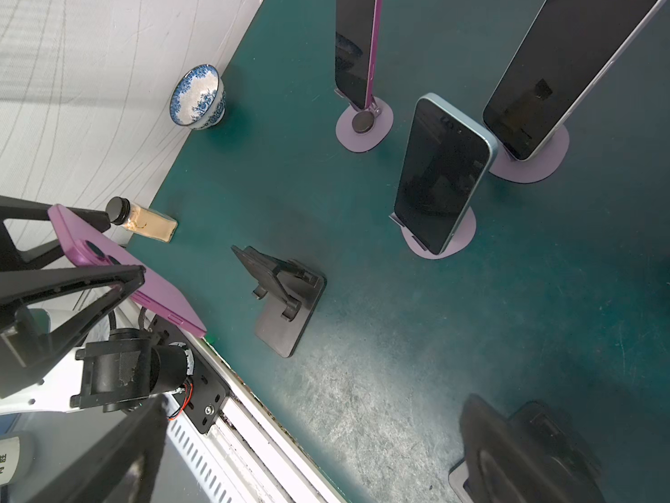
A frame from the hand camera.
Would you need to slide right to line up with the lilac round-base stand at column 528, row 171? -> yes
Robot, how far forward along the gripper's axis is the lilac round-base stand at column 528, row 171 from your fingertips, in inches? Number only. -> 11.2
